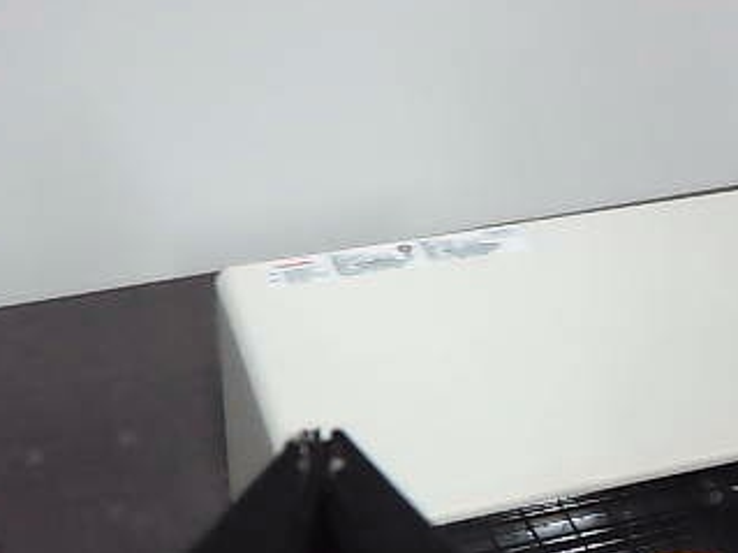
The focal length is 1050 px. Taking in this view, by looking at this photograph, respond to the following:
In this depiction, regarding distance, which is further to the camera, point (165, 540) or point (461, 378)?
point (165, 540)

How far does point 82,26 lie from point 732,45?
57.3 cm

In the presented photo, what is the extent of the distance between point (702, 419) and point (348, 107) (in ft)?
1.587

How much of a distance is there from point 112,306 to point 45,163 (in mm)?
138

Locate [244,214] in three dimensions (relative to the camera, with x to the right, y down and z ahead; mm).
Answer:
(-109, -54, 906)

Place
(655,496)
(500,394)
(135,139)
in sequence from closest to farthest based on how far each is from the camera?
(500,394), (655,496), (135,139)

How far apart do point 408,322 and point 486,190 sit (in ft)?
1.516

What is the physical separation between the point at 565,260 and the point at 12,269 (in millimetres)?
499

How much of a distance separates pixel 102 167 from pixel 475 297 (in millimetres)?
412

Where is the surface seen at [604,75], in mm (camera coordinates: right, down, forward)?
(208, -178, 936)

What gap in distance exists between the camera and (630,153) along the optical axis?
0.995 metres

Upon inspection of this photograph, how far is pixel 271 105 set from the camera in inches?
33.62

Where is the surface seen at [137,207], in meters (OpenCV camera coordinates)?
(-0.194, -0.058, 0.870)

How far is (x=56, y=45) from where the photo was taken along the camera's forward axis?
77.3 cm

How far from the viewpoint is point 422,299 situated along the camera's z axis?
0.543 meters

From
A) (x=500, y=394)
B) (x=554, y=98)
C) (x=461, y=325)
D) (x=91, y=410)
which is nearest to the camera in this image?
(x=500, y=394)

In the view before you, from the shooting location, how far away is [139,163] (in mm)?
848

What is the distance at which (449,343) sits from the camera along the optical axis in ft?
1.685

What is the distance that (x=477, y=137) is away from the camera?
93.3 centimetres

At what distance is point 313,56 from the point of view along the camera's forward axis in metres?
0.841

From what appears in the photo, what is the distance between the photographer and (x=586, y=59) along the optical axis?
921mm

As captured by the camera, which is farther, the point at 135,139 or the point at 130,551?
the point at 135,139

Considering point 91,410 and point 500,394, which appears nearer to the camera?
point 500,394
